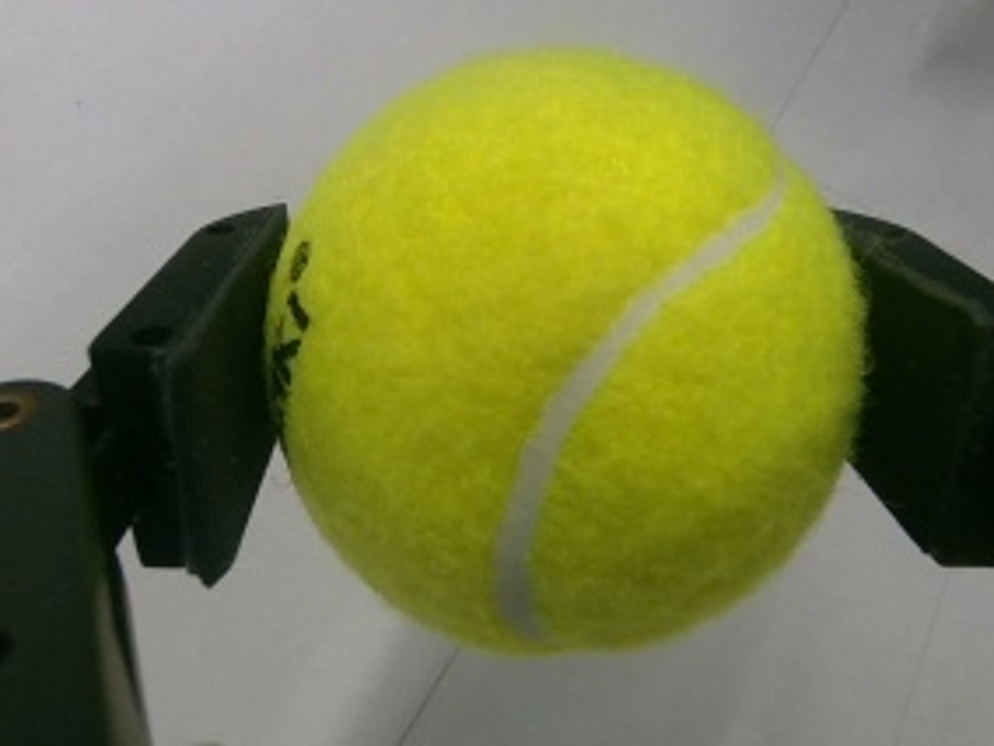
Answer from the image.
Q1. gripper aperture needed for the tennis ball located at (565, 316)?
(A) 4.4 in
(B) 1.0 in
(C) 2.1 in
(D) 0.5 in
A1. (C)

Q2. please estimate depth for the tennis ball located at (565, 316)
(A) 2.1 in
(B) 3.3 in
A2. (A)

